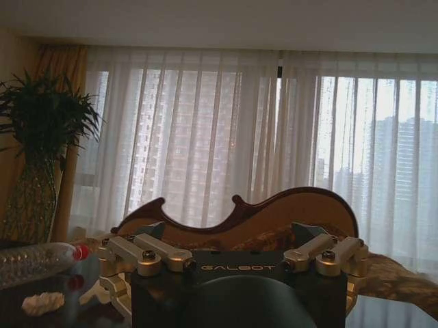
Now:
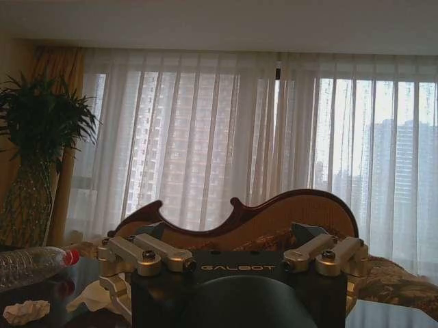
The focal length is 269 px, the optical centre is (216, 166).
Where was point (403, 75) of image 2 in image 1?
[405, 73]
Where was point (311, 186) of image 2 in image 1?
[312, 184]
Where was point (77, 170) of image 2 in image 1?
[80, 167]
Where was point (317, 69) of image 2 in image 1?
[318, 67]
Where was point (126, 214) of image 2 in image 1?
[129, 211]
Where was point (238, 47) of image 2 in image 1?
[240, 45]
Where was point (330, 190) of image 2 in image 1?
[331, 188]
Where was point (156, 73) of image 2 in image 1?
[158, 70]
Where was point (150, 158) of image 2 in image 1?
[152, 155]
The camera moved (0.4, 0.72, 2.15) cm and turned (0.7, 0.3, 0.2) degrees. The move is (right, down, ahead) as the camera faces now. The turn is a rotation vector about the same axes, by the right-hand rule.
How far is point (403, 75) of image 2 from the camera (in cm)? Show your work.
In image 1: (405, 73)
Lens distortion: small
With the camera's turn undone = (405, 73) rotated by (-0.7, -0.3, -0.2) degrees = (402, 76)
Parallax in x = 402 - 403 = -1 px, too small to triangulate
Depth by eye ≈ 238.8 cm
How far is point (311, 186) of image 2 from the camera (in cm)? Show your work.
In image 1: (312, 184)
Lens distortion: small
With the camera's turn undone = (312, 184) rotated by (-0.7, -0.3, -0.2) degrees = (311, 187)
Parallax in y = 187 - 186 = 1 px, too small to triangulate
Depth by eye ≈ 238.6 cm
